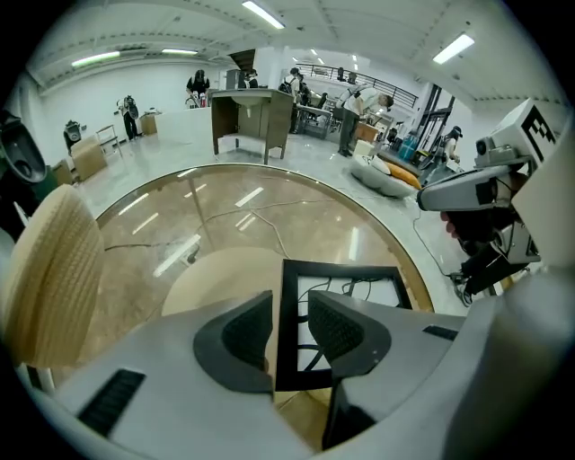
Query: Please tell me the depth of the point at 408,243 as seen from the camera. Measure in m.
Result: Around 0.999 m.
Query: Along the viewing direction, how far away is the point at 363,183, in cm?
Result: 166.4 cm.
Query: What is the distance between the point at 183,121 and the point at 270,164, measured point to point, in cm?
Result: Approximately 192.0 cm.
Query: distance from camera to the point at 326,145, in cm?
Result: Maybe 295.9 cm.
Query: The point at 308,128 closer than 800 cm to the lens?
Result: yep
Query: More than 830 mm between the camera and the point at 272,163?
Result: yep
